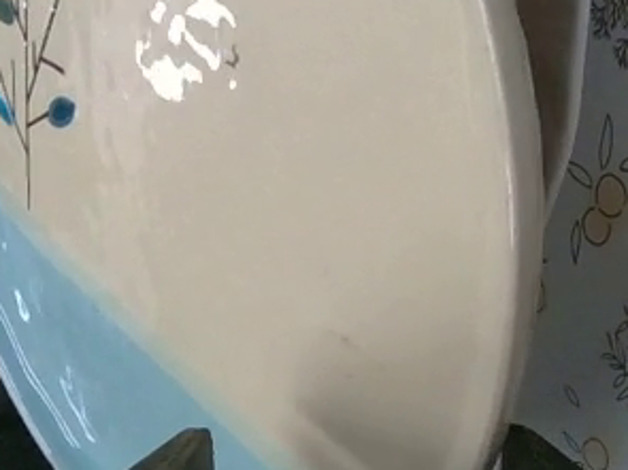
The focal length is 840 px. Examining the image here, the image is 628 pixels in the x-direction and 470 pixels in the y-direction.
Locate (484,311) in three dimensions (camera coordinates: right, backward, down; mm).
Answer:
(24, -118, 11)

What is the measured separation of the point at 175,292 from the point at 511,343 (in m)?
0.096

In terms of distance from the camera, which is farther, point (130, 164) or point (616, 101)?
point (130, 164)

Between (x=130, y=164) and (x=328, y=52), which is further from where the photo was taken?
(x=130, y=164)

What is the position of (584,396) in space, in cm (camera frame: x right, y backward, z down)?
(6.2, -18.5, 3.7)

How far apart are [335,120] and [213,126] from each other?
3.8 centimetres

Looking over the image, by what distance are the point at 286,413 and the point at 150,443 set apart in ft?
0.192

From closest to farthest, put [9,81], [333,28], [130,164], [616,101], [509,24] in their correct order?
[509,24]
[333,28]
[616,101]
[130,164]
[9,81]

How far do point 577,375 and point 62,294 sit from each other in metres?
0.138

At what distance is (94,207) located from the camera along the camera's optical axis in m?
0.211

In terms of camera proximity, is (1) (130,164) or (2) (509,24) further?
(1) (130,164)

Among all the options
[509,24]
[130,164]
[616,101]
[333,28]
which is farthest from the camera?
[130,164]

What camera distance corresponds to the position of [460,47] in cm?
11.2

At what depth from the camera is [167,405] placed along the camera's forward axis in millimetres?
202

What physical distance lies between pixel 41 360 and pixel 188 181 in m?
0.100

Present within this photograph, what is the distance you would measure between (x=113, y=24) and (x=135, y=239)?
1.88 inches

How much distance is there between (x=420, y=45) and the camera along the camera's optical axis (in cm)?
11.9

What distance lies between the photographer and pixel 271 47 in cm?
14.8

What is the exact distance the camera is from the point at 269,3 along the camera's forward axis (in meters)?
0.145

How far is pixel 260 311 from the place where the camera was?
16.8 centimetres

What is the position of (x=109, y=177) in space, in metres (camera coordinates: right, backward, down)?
(-0.048, -0.203, -0.013)

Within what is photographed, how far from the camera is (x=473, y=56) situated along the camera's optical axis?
11.0 cm

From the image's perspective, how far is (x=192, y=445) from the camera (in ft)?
0.427
